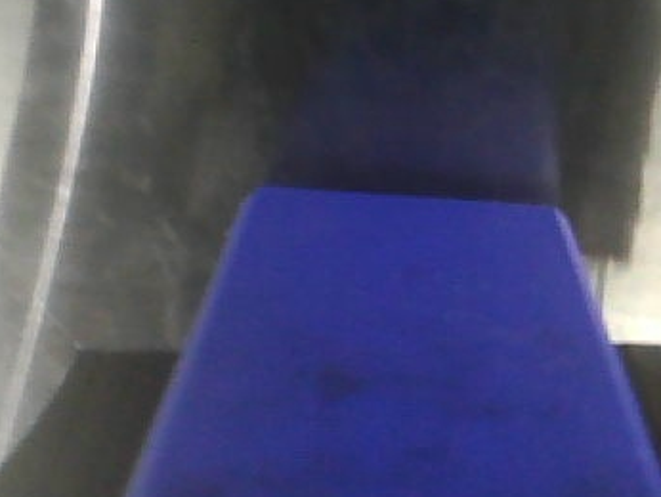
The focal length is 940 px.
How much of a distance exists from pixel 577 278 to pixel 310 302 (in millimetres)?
28

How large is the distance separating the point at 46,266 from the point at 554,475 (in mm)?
93

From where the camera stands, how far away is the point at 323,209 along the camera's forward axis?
116 millimetres

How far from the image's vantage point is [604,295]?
138 millimetres

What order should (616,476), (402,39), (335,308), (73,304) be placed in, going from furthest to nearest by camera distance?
(73,304) → (402,39) → (335,308) → (616,476)

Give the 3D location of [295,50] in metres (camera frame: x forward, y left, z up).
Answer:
(0.124, 0.005, 0.026)

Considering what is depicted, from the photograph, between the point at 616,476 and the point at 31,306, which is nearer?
the point at 616,476

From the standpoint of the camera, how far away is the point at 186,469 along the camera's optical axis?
0.072 metres

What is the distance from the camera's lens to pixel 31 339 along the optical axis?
14.8 cm

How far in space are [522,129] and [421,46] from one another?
1.8 cm

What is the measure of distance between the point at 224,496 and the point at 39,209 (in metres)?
0.080

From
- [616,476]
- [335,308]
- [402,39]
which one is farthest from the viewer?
[402,39]

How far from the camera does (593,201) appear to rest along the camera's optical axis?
130mm

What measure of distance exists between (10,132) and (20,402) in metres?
0.045

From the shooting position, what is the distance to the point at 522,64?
122 millimetres

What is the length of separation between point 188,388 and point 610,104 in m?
0.073

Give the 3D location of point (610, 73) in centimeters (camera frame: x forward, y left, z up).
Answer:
(12.2, -3.7, 2.3)

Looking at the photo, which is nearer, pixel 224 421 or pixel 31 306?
pixel 224 421

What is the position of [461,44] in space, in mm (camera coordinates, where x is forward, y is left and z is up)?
(122, -17, 27)

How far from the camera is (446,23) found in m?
0.121

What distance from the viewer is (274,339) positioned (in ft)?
0.281

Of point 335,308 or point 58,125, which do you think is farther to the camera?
point 58,125

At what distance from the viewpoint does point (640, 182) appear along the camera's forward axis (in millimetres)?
129
